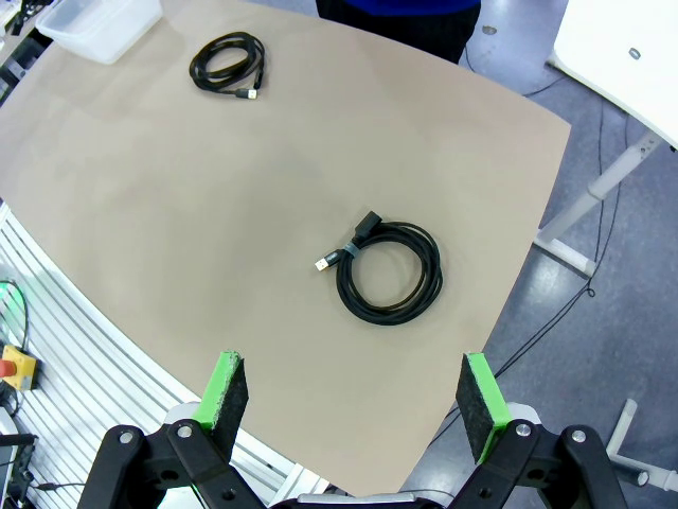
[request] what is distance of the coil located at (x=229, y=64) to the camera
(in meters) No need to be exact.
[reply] 0.57 m.
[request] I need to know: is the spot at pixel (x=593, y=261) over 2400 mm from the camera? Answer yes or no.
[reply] No.
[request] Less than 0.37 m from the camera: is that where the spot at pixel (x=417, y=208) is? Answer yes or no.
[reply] No.
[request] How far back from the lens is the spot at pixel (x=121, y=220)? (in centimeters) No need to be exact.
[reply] 51 cm.
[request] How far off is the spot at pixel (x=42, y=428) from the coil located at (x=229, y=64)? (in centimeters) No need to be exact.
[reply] 82 cm.
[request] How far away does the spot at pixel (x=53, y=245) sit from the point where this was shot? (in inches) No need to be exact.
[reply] 20 in.
